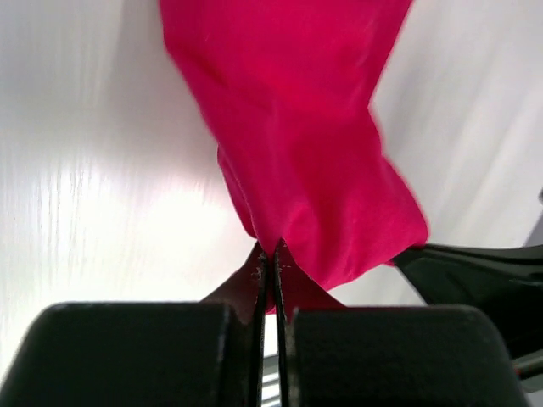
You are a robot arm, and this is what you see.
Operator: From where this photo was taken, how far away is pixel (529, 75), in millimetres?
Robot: That's 371 mm.
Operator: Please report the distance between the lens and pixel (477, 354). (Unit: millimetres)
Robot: Roughly 31 mm from the viewpoint.
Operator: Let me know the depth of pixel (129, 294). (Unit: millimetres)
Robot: About 236 mm from the camera.
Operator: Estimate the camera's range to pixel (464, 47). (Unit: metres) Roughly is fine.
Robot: About 0.30 m.
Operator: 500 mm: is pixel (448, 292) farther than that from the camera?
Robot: No
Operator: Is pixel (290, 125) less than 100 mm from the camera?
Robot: No
